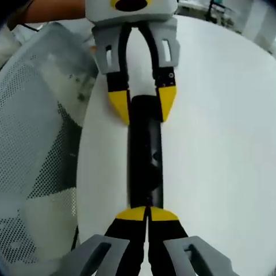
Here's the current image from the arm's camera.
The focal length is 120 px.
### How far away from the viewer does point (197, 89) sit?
175 mm

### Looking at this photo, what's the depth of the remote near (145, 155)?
137 mm

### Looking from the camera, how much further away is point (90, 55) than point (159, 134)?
54 mm

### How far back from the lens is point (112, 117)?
170 mm

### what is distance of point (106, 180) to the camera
144 mm

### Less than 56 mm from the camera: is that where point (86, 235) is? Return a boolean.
false

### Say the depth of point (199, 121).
157 mm

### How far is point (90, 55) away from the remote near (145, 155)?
238 mm

